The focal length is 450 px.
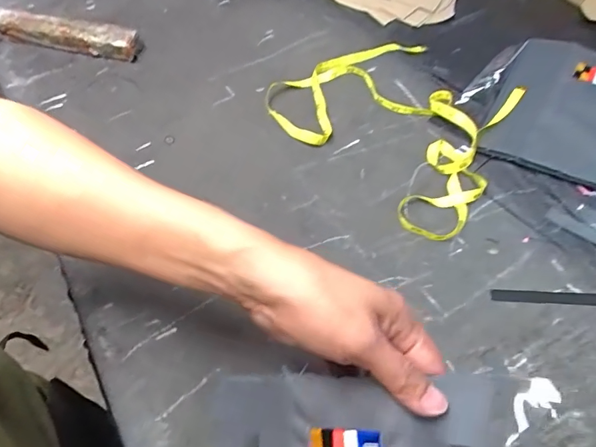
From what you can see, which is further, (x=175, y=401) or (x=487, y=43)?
(x=487, y=43)

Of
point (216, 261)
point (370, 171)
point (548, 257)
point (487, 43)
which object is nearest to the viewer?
point (216, 261)

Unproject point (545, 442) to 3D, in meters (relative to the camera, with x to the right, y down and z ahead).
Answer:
(0.191, 0.169, 0.348)

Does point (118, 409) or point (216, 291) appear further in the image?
point (118, 409)

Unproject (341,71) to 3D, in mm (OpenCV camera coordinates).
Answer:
(59, -207, 616)

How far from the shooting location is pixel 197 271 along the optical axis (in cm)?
28.6

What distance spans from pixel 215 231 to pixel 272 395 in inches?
4.62

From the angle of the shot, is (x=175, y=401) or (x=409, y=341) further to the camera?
(x=175, y=401)

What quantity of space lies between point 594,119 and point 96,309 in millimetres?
586

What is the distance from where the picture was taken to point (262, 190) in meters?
0.510

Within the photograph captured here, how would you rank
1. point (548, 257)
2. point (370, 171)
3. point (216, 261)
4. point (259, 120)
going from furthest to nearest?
1. point (259, 120)
2. point (370, 171)
3. point (548, 257)
4. point (216, 261)

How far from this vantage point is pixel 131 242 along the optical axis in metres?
0.290

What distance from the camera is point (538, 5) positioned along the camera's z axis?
73.8cm

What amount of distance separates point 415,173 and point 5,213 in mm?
391

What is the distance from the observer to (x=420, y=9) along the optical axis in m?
0.714

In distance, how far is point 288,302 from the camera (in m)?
0.260

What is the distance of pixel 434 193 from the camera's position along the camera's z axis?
48.9cm

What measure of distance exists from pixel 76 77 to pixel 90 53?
0.049 metres

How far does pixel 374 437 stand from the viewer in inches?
11.07

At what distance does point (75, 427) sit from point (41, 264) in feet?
4.121

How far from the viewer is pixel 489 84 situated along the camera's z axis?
23.15 inches

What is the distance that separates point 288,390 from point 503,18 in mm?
708

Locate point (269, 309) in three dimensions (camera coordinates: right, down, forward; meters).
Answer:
(-0.017, 0.052, 0.274)
